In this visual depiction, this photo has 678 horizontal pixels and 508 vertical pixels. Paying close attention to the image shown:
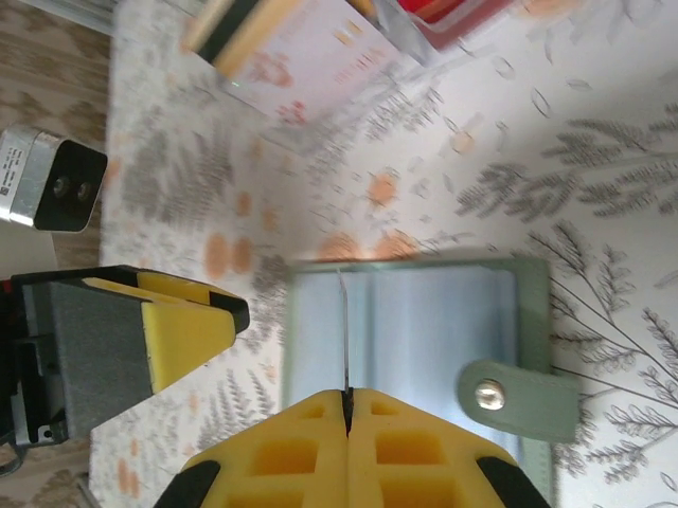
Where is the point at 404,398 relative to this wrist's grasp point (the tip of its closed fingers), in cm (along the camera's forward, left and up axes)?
(9.4, -2.7, -3.0)

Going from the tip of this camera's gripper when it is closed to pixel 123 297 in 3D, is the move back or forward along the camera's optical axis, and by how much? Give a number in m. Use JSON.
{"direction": "forward", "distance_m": 0.057}

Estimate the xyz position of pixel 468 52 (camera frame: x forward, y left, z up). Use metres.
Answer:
(0.183, -0.056, 0.090)

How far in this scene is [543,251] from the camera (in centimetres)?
15.5

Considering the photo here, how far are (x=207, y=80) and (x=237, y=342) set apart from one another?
237 millimetres

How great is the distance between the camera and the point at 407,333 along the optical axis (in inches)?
7.41

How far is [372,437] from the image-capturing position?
6.9cm

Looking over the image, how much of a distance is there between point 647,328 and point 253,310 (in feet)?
0.76

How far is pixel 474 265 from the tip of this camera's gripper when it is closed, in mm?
101

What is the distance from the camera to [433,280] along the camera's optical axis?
180 mm

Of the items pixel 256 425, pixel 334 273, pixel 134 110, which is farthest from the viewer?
pixel 134 110

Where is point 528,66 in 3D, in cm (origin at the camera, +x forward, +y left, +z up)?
(16.4, -7.4, 7.5)

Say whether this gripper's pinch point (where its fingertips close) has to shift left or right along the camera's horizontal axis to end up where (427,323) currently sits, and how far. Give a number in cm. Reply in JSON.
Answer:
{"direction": "right", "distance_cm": 3.6}

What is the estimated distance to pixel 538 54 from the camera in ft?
0.53

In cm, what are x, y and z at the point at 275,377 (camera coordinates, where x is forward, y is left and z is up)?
(27.3, 4.4, -8.2)

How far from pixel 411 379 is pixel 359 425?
0.12m

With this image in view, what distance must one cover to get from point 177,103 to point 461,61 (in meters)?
0.33

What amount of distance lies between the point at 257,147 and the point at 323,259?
0.375 ft

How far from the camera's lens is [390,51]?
209 mm

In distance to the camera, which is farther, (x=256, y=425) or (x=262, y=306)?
(x=262, y=306)

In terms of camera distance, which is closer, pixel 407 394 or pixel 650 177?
pixel 650 177

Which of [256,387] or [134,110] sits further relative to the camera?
[134,110]

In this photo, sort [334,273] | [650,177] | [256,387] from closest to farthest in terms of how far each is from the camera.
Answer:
1. [650,177]
2. [334,273]
3. [256,387]

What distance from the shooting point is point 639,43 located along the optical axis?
0.449 feet

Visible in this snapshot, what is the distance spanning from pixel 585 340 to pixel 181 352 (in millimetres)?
148

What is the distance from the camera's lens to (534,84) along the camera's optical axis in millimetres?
161

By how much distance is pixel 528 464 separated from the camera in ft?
0.50
